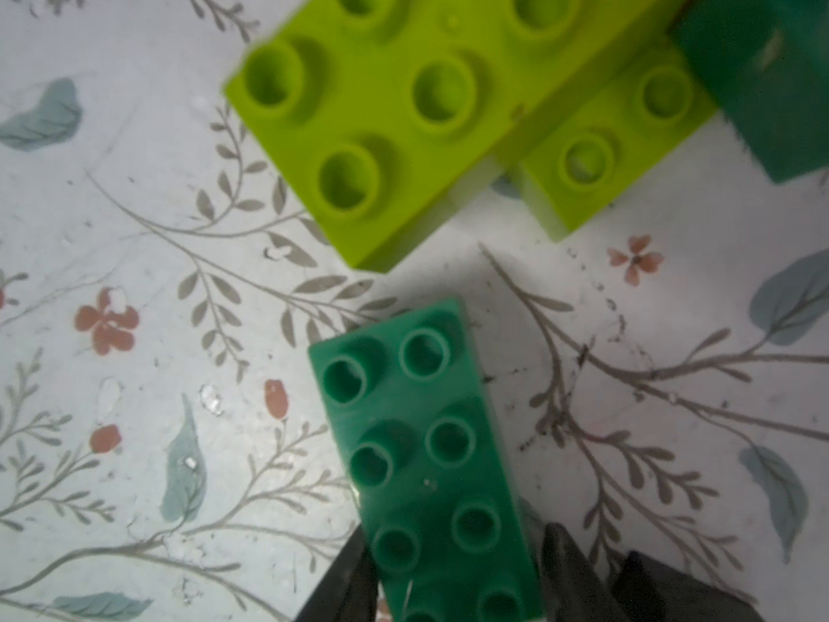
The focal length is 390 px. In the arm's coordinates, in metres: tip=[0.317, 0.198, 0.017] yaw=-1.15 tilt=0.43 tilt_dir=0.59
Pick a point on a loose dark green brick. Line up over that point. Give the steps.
Loose dark green brick: at (419, 443)
Where the gripper would land: (462, 548)
Error right in the picture ≈ -0.008 m
Error up in the picture ≈ 0.030 m
Picture right, in the arm's axes = (cos(yaw), sin(yaw)) = (cos(-1.15), sin(-1.15)) = (0.408, -0.913)
Picture up, in the arm's axes = (-sin(yaw), cos(yaw)) = (0.913, 0.408)
Move = error right × picture right + error up × picture up = -0.008 × (0.408, -0.913) + 0.030 × (0.913, 0.408) = (0.024, 0.020) m
Target = tip + move = (0.317, 0.198) + (0.024, 0.020) = (0.341, 0.218) m
Distance to move = √(0.024² + 0.020²) = 0.031 m
Lined up already (within 0.02 m)? 0.031 ≥ 0.02, so no
